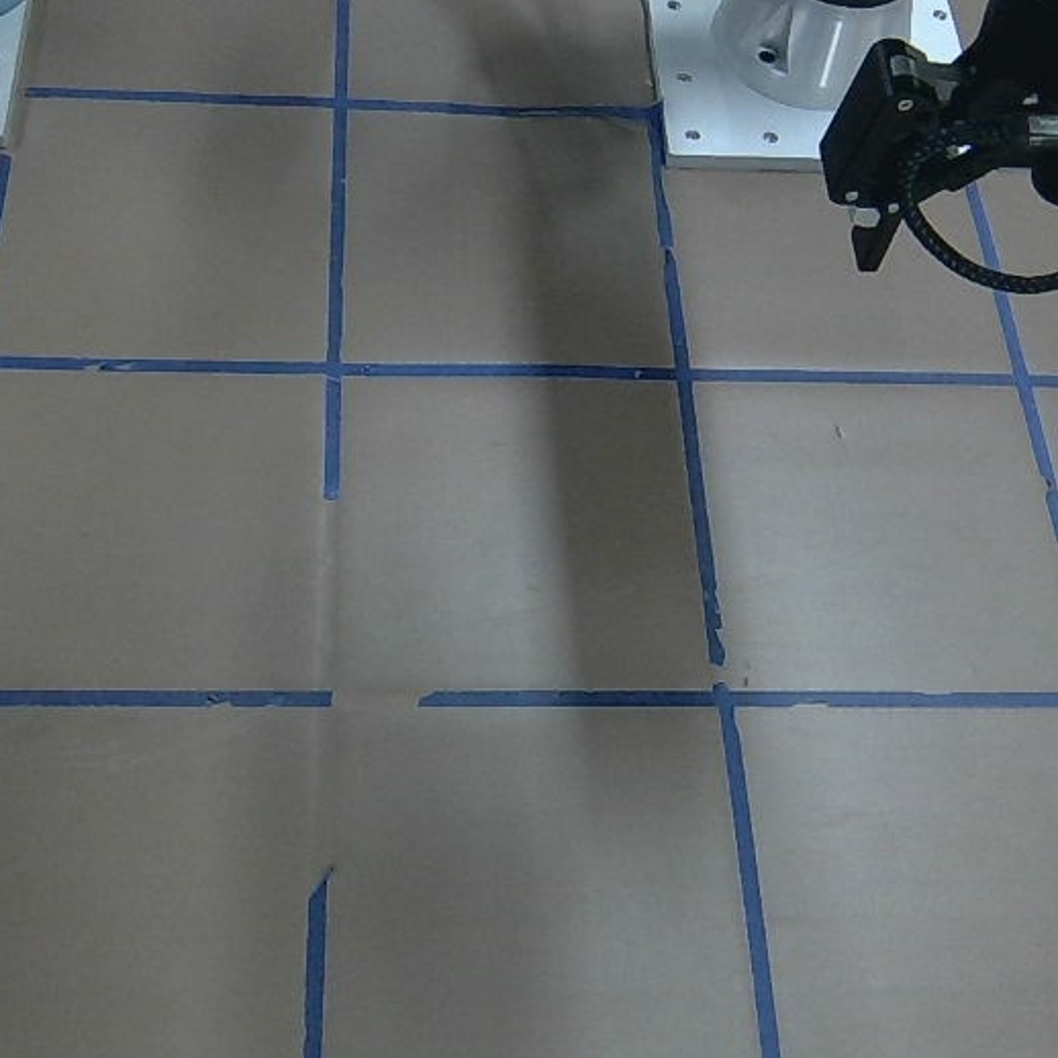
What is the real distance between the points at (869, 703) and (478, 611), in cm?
24.4
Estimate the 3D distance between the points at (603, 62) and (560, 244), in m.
0.19
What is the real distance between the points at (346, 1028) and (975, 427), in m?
0.57
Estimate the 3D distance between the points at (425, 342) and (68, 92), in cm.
35.5
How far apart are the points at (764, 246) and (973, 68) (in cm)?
54.7
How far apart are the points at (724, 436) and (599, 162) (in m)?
0.25
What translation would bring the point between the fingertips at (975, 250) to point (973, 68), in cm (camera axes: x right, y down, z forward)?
-3.3, -4.9, -8.7
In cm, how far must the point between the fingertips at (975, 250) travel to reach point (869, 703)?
36.8
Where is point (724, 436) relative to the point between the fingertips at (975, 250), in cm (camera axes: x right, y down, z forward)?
-2.9, 6.3, 37.3
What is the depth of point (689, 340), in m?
1.00
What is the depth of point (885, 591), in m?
0.91
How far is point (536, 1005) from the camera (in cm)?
77.0
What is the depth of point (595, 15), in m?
1.15
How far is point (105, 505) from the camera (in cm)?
91.2
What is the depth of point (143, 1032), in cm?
75.4
